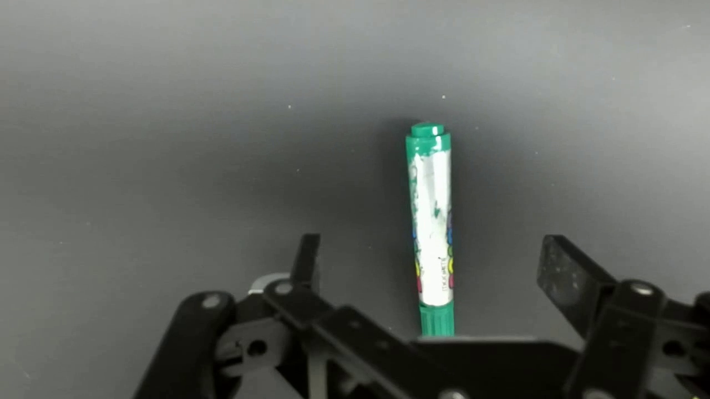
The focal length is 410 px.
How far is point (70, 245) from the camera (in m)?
0.211
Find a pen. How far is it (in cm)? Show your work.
Location: (432, 226)
Edge pixels: (412, 230), (451, 229)
Apparent span = sqrt((451 - 412)^2 + (230 - 229)^2) = 39 px
Actual span ≈ 1.8 cm
Distance = focal length * actual span / apparent span = 410 * 1.8 / 39 = 18.9 cm
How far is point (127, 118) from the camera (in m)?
0.191
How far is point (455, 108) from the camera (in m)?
0.188
